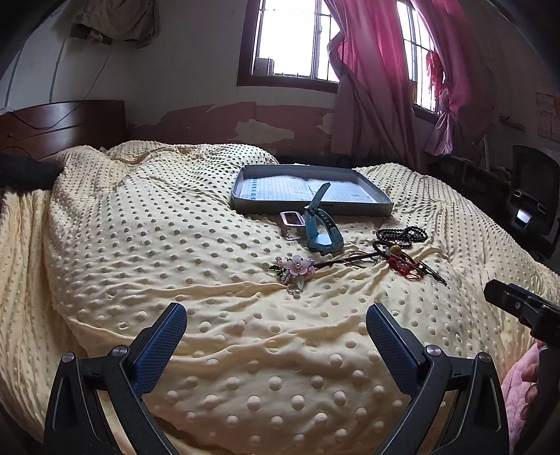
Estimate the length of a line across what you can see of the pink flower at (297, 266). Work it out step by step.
True span ≈ 2.5 cm
Edges: (287, 262), (307, 270)
Span in pixels = √((307 - 287)² + (270 - 262)²) = 22 px
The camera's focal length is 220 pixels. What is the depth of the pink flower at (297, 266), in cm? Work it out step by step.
Depth = focal length × true span / span in pixels = 220 × 2.5 / 22 = 25.0 cm
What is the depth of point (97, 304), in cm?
15.5
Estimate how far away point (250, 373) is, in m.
0.136
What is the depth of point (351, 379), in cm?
12.9
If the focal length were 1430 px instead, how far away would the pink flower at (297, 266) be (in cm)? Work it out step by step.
Depth = focal length × true span / span in pixels = 1430 × 2.5 / 22 = 162.5 cm
